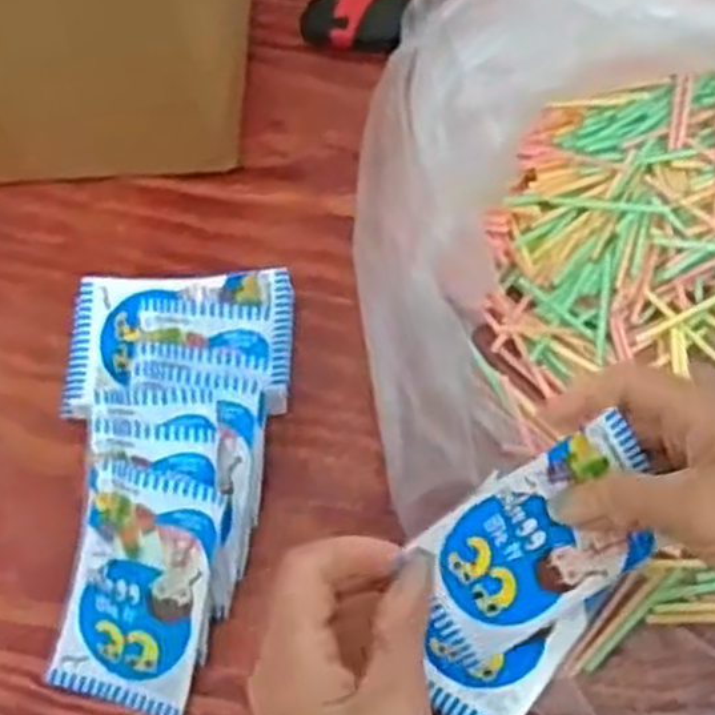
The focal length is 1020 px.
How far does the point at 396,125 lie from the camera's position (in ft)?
1.56

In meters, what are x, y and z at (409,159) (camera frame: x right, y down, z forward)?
(0.025, -0.092, 0.475)

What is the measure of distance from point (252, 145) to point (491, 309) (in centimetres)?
18.1

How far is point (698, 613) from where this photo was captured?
0.44 meters

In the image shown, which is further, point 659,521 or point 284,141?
point 284,141

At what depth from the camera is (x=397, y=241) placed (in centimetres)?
49.3

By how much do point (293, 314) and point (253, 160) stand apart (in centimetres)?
10.8

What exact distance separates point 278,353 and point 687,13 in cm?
24.3

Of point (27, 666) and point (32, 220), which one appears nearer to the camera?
point (27, 666)

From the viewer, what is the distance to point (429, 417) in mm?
488

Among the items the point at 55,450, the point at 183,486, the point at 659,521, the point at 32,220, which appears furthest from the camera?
the point at 32,220

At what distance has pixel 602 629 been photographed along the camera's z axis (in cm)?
44.4

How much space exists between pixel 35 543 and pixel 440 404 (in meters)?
0.21

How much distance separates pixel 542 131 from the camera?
1.761 ft

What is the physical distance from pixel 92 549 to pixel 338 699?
16.5cm

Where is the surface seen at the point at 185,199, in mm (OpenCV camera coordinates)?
(-94, -88, 590)

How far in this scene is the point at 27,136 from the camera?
555mm

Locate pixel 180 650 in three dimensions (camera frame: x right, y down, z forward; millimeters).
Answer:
(-77, 130, 462)

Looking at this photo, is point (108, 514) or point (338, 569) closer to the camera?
point (338, 569)

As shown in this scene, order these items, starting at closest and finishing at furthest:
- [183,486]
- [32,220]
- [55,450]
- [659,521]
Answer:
[659,521]
[183,486]
[55,450]
[32,220]

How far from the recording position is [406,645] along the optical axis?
37.1cm

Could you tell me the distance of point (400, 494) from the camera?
0.48 m

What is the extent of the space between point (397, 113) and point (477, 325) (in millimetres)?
114
